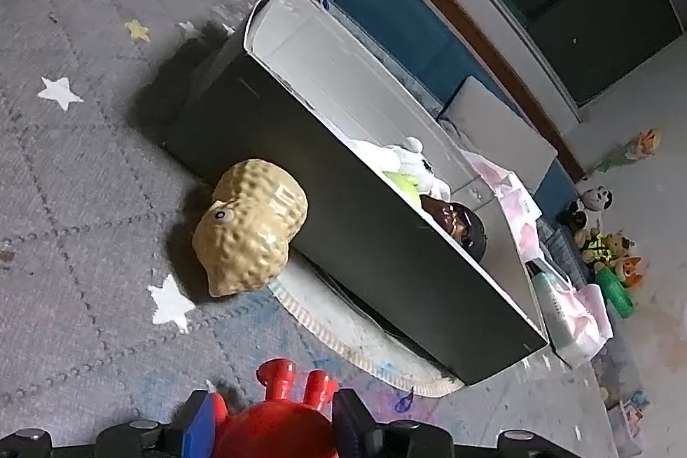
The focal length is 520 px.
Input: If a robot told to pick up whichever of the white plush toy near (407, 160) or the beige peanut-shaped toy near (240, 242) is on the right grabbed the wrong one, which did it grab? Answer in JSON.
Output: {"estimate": "the beige peanut-shaped toy"}
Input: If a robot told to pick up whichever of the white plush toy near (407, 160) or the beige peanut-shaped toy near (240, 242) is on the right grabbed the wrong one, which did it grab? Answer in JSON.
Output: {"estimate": "the beige peanut-shaped toy"}
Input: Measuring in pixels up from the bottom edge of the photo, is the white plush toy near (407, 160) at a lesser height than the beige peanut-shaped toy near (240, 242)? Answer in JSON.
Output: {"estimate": "no"}
